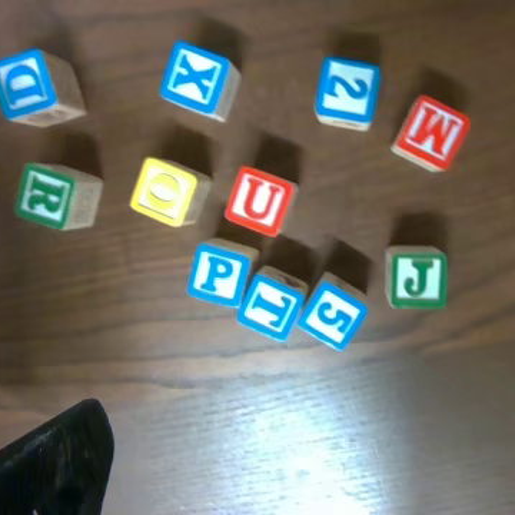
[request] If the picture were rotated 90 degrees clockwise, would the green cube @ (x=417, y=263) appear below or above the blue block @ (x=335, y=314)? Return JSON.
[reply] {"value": "below"}
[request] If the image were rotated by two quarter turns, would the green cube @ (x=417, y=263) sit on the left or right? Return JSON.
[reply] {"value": "left"}
